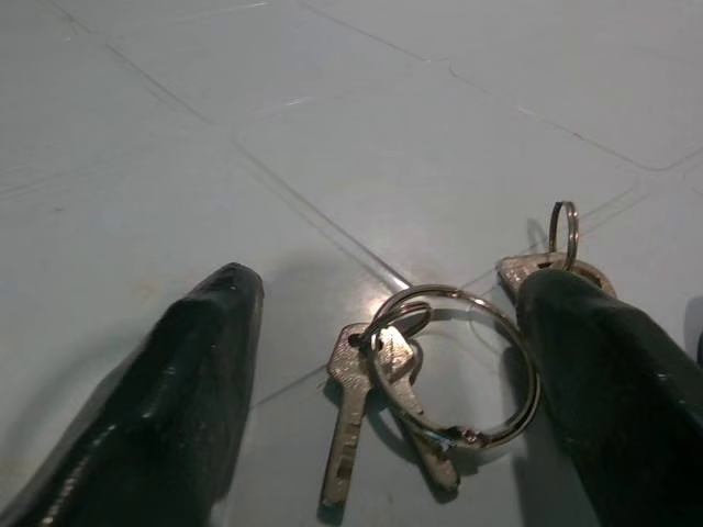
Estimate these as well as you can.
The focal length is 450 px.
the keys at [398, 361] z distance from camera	0.095 m.
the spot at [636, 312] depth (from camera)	0.071 m.
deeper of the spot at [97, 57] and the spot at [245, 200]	The spot at [97, 57].
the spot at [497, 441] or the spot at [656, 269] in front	The spot at [497, 441].
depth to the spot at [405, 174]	0.147 m.
